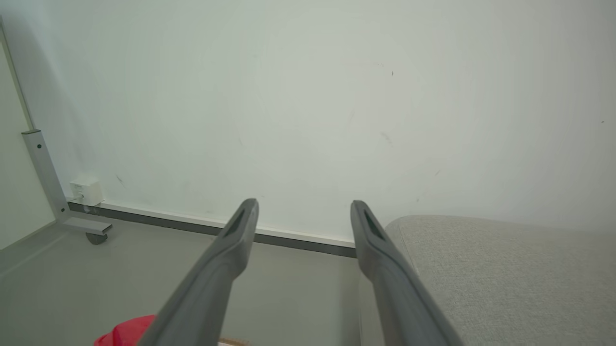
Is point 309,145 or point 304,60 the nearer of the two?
point 304,60

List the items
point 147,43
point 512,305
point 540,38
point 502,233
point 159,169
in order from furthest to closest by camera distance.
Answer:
point 159,169, point 147,43, point 540,38, point 502,233, point 512,305

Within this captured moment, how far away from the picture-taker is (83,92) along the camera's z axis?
718 millimetres

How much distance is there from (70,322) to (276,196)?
613 mm

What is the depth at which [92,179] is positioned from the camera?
847 millimetres

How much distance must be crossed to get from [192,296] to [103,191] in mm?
1097

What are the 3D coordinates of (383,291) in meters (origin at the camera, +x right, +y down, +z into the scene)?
(0.023, 0.031, 0.072)

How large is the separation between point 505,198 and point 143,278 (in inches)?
42.25

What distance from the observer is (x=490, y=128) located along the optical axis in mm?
582

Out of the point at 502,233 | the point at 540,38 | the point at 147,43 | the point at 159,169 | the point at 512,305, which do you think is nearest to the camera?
the point at 512,305

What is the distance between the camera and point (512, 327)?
0.239 m

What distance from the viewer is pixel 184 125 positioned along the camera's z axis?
715mm

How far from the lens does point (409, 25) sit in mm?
520

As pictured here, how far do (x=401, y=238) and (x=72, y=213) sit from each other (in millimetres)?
1055

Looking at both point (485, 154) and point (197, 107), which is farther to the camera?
point (197, 107)

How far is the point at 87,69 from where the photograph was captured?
2.243 feet

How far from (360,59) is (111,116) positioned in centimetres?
78.1

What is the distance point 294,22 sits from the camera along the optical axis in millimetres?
555

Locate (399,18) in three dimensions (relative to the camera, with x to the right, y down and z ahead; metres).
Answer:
(0.208, -0.390, 0.517)

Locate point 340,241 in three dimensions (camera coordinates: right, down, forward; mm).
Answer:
(111, 169, 794)

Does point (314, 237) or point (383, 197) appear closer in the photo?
point (383, 197)

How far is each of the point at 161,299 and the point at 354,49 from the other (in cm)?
79.8

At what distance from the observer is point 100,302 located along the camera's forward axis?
23.47 inches
